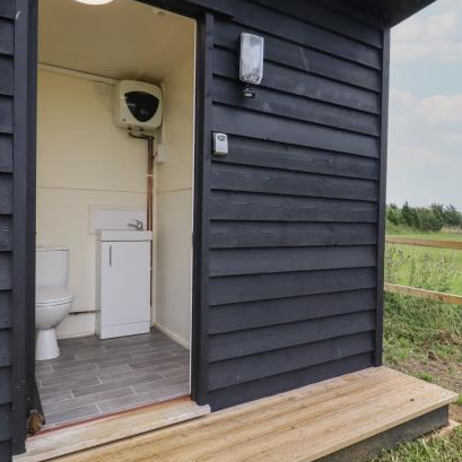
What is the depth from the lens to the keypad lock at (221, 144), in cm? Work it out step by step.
Edge pixels: (220, 132), (220, 156)
Real span across the view ≈ 11.5 cm
Apparent span = 156 - 132 = 24 px
Focal length ≈ 400 px
Distance from the camera = focal length · real span / apparent span = 400 · 11.5 / 24 = 191.7 cm
